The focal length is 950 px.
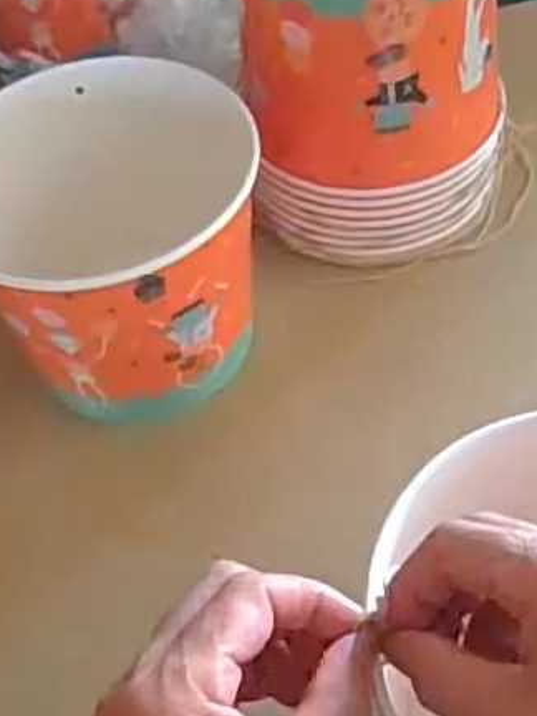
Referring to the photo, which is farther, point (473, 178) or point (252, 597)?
point (473, 178)

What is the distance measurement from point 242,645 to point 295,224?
1.152 ft

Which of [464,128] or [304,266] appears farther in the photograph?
[304,266]

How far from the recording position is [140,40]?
28.06 inches

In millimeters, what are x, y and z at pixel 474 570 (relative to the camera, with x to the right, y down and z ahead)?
(61, 63, 278)

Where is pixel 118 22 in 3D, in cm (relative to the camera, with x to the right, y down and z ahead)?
(-11.1, -24.8, 71.2)

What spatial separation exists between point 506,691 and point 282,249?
382 millimetres

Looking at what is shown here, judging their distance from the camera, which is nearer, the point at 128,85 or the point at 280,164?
the point at 128,85

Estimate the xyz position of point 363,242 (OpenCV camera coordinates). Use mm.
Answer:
(58, -70, 582)

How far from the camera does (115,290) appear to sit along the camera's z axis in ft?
1.429

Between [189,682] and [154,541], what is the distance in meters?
0.268

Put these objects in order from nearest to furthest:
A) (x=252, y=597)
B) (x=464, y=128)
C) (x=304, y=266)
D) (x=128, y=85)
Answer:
1. (x=252, y=597)
2. (x=128, y=85)
3. (x=464, y=128)
4. (x=304, y=266)

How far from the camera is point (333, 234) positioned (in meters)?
0.582

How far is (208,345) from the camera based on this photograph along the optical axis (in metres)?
0.504

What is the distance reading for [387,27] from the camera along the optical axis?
0.472 metres

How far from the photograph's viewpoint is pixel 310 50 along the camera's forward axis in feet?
1.609

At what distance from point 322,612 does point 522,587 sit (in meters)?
0.066

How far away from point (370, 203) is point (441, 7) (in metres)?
0.121

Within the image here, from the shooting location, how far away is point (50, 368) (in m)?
0.501

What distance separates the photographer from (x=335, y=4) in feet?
1.624

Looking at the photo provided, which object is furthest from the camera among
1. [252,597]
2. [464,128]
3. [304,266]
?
[304,266]

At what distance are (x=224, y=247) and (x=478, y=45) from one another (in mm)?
180

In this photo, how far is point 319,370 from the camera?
55.2 centimetres
